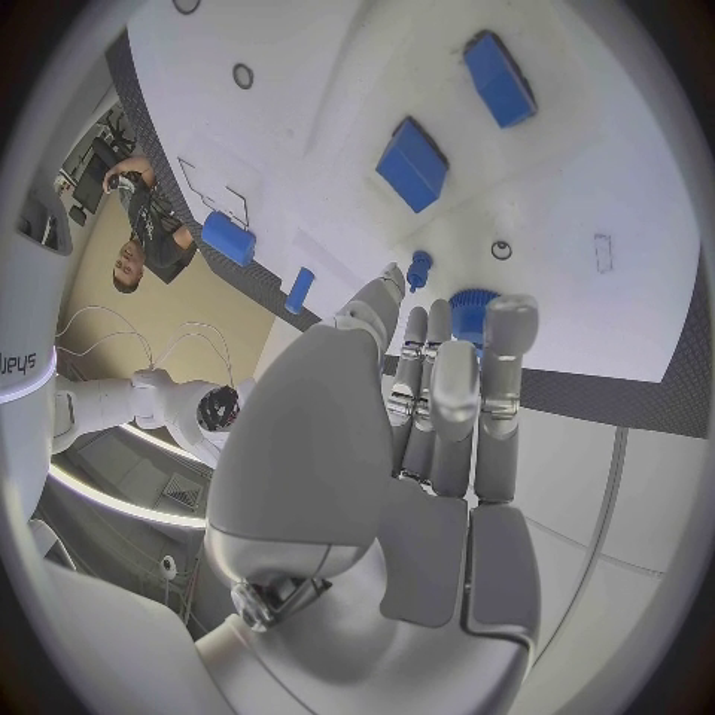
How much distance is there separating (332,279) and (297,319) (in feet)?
1.19

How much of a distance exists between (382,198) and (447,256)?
0.04 m

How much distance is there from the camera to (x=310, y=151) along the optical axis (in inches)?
3.18

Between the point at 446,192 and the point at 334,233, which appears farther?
the point at 334,233

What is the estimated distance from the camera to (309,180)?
10.0cm

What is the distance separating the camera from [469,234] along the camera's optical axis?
8.4cm

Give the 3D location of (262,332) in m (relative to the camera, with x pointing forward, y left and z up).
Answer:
(1.596, 0.833, 0.181)

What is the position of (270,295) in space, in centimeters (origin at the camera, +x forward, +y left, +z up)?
(43.0, 20.9, 11.8)

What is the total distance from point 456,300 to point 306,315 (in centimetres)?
34.6

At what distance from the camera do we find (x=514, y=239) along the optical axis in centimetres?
7.1

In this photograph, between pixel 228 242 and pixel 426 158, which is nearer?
pixel 426 158

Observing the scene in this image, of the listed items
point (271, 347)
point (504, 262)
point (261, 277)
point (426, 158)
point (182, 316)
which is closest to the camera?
point (426, 158)

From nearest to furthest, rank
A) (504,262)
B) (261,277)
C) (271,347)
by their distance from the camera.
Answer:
(504,262) < (261,277) < (271,347)

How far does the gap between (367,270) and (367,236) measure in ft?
0.12

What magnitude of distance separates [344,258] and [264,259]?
0.15 m

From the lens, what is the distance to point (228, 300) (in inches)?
49.85

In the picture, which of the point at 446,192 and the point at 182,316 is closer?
the point at 446,192

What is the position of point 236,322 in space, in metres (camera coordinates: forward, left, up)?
(1.359, 0.949, 0.226)

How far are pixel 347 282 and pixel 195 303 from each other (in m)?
1.43

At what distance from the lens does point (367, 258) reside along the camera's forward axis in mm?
142

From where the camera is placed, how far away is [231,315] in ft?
4.32

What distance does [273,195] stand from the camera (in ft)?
0.41

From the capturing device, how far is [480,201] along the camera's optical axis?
6.8 centimetres
